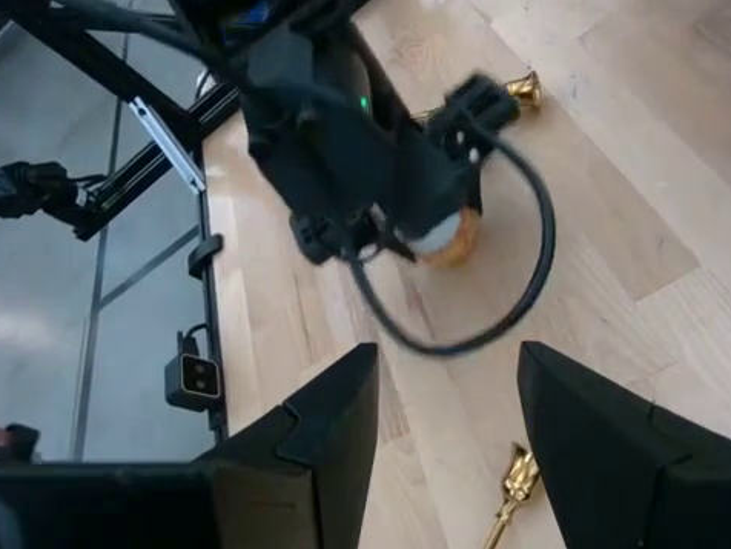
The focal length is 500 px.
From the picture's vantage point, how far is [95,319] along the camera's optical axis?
2.471 meters

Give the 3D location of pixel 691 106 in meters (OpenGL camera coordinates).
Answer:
(0.245, 0.125, -0.353)

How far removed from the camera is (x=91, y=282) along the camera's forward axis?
2.671 metres

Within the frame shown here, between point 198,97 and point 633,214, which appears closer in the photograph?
point 633,214

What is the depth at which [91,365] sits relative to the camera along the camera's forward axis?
232.2 cm

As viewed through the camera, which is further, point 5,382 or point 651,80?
point 5,382

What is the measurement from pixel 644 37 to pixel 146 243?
8.115 ft

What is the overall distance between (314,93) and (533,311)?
0.232 meters

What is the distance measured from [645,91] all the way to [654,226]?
0.124 m

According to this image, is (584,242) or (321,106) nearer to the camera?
(321,106)

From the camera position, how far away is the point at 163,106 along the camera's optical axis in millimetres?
730

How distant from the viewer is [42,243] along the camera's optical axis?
326.9 centimetres

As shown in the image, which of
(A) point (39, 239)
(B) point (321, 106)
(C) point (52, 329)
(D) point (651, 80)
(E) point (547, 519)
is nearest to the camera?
(B) point (321, 106)

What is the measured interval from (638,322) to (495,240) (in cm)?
13.0

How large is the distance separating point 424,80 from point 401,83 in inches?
1.25

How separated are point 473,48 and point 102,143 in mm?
3306

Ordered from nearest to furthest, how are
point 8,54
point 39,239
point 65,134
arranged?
point 39,239, point 65,134, point 8,54

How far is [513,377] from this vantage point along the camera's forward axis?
348 mm

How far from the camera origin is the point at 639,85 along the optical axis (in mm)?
385

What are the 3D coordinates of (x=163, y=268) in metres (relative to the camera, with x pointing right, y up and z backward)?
(-0.908, 0.027, -2.314)

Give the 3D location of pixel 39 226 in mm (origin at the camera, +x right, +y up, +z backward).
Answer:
(-2154, 315, -3428)

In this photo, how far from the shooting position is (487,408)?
13.81 inches

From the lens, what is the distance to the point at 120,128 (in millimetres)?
3190
